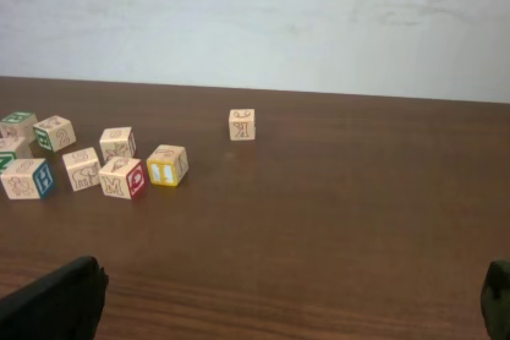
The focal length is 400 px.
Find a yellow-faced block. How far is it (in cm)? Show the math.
Location: (166, 164)
Edges: (167, 144), (167, 186)
Size in pixels = 186 - 144 = 42 px
True size: about 4.4 cm
Depth = focal length * true size / size in pixels = 400 * 4.4 / 42 = 41.9 cm
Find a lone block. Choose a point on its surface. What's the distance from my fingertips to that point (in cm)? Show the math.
Where the fingertips would meet: pixel (290, 278), depth: about 9.5 cm
Lone block: pixel (242, 122), depth: about 48.5 cm
Ahead = object depth - fingertip depth = 48.5 - 9.5 = 39.0 cm
Right of the fingertips: about -5.9 cm
Down from the fingertips: about -4.7 cm
Straight-line distance = sqrt(ahead^2 + right^2 + down^2) = sqrt(39.0^2 + (-5.9)^2 + (-4.7)^2) = 39.7 cm
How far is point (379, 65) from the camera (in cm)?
60.1
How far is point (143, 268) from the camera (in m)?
0.319
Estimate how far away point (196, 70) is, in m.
0.640
